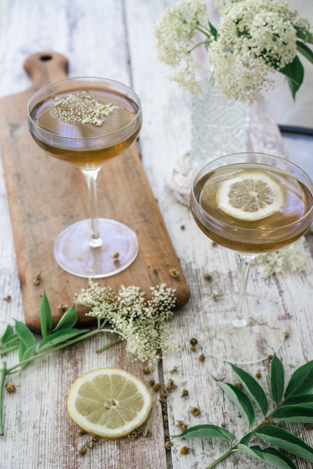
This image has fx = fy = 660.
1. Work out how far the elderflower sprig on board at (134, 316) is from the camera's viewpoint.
The range from the camera to the elderflower sprig on board at (134, 316) is 0.508 m.
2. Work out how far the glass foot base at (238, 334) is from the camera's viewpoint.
The range from the camera to the glass foot base at (238, 334) is 0.513 m.
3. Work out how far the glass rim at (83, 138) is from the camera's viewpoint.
The range from the camera to the glass rim at (83, 138) is 0.468 m.
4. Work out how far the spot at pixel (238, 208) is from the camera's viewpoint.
The range from the camera to the spot at pixel (238, 208) is 0.451 m.
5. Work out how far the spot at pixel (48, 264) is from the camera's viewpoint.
The range from the camera to the spot at pixel (48, 264) is 0.546 m.
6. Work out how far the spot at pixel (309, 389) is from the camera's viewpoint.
The range from the camera to the spot at pixel (309, 389) is 0.456 m.
